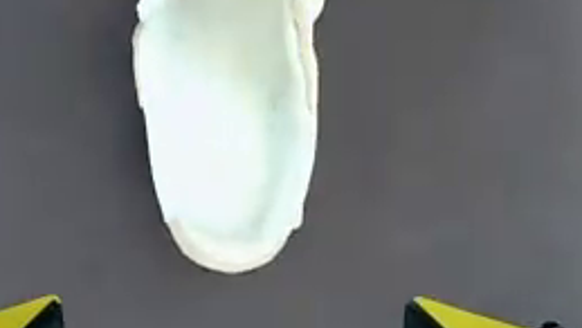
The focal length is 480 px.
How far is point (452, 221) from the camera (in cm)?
32.7
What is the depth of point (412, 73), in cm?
32.6
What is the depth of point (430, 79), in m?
0.326
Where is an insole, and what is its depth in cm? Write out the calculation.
Location: (230, 192)
Edges: (148, 116), (305, 101)
Apparent size = √((305 − 148)² + (116 − 101)²) = 158 px
Real size ≈ 7.8 cm
Distance = focal length × real size ÷ apparent size = 480 × 7.8 ÷ 158 = 23.7 cm
